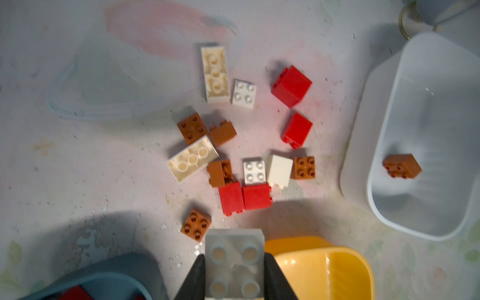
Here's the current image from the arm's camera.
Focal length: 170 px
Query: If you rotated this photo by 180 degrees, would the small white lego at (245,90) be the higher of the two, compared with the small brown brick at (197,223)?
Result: No
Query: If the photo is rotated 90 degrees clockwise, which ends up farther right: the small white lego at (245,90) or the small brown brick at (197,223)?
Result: The small white lego
